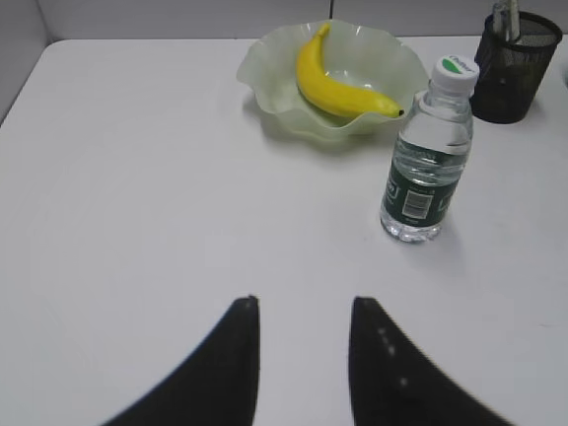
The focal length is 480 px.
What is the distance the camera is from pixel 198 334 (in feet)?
1.252

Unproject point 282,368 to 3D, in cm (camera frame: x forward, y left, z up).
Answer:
(36.4, 0.1, -11.5)

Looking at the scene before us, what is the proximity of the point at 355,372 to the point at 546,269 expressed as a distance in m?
0.382

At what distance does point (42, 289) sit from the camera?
40.8cm

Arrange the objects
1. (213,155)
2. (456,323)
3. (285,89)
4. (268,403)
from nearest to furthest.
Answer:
(268,403)
(456,323)
(213,155)
(285,89)

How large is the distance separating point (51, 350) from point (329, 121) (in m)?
0.359

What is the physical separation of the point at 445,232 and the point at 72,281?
1.090 feet

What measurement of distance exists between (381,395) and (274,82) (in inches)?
21.17

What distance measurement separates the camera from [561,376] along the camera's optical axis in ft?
1.188

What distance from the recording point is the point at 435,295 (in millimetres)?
407

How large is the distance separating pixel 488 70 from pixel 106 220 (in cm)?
43.1

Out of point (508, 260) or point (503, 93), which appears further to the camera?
point (503, 93)

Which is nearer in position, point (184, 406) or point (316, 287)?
point (184, 406)

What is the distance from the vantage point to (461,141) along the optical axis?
358mm

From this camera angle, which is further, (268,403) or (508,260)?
(508,260)

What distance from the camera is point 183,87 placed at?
1.976ft

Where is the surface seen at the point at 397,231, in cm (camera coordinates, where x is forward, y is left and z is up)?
(43.6, -10.3, -1.6)

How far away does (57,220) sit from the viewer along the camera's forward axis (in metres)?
0.457

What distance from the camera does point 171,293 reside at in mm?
406

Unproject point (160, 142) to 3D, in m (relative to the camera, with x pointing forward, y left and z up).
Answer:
(0.533, 0.135, 0.077)

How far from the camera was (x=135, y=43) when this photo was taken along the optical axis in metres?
0.670

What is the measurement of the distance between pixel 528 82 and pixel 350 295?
322 millimetres

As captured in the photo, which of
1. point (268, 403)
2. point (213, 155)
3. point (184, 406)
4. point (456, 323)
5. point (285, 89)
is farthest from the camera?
point (285, 89)
